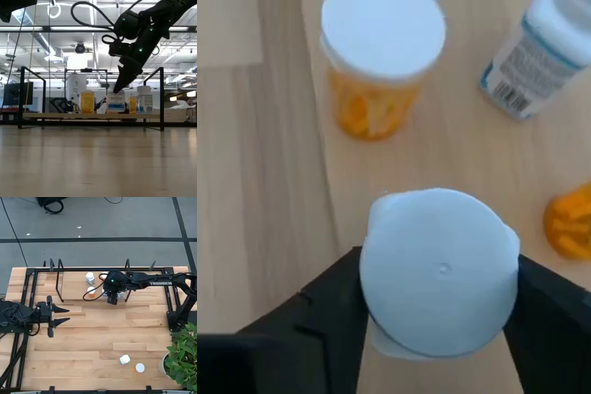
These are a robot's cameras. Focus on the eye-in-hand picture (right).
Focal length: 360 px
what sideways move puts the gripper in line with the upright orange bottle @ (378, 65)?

It's 19 millimeters left.

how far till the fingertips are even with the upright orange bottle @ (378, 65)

It's 35 millimeters.

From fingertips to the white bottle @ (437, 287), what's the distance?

Around 26 millimeters, I'd say.

